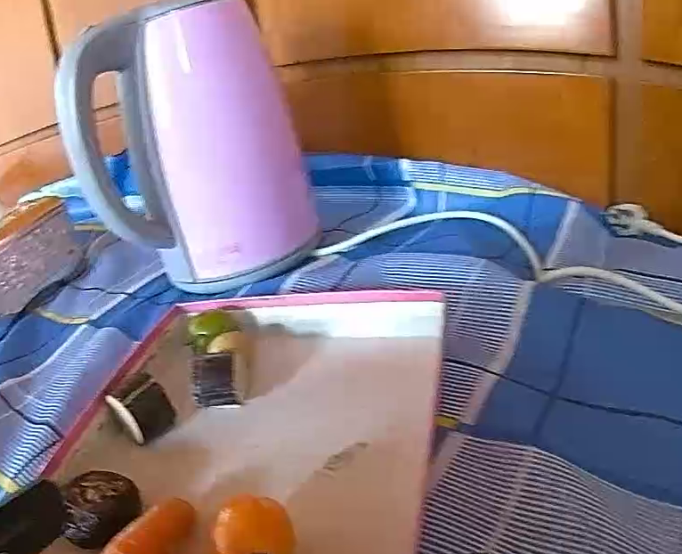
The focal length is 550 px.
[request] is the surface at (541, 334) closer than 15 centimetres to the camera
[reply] no
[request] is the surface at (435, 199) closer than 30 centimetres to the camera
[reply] no
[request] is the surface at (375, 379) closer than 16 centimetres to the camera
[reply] no
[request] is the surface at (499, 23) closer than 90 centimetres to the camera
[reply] yes
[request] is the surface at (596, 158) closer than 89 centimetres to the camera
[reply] yes
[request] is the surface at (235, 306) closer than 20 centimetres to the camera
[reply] no
